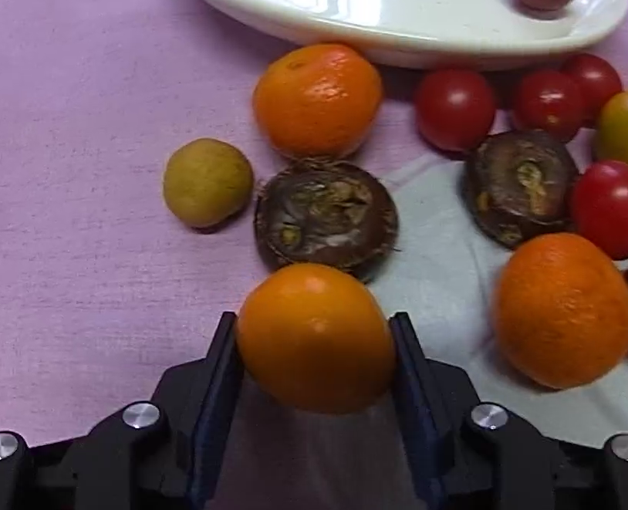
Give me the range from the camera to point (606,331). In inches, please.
It's about 4.1 in away.
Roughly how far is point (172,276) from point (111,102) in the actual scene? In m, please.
Roughly 0.086 m in a straight line.
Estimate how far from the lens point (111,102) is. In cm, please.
The depth is 17.5 cm.
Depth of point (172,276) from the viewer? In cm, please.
Close to 14.2 cm.
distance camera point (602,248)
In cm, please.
Point (602,248) sits about 12.1 cm away.
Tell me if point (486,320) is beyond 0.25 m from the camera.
No
